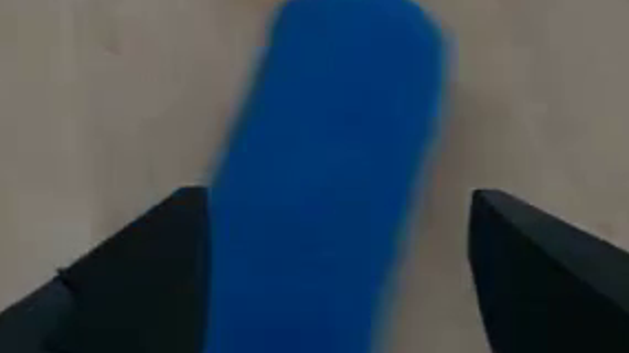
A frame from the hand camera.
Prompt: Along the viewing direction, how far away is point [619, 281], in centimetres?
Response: 7.7 centimetres

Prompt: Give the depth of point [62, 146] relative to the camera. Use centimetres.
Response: 20.6 centimetres

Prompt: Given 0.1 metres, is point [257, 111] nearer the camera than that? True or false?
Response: false

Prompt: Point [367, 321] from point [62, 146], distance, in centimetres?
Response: 10.2 centimetres

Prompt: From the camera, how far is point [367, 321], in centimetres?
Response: 16.7 centimetres

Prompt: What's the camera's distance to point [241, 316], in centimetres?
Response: 16.3 centimetres

